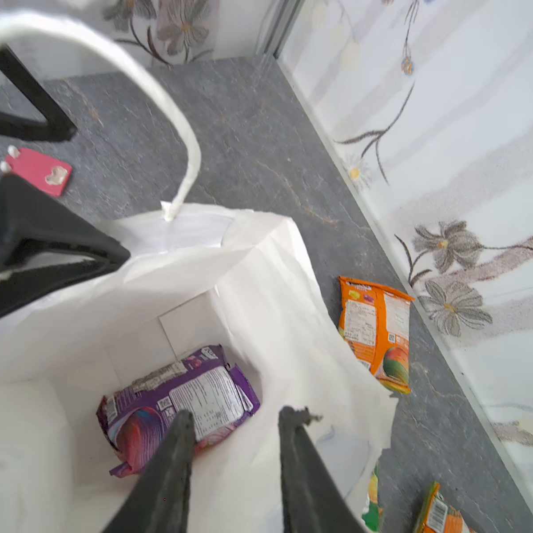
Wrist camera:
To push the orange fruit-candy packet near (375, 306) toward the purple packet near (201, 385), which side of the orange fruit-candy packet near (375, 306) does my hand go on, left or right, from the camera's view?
Right
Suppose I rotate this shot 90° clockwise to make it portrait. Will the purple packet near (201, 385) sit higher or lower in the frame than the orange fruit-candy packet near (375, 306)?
Higher
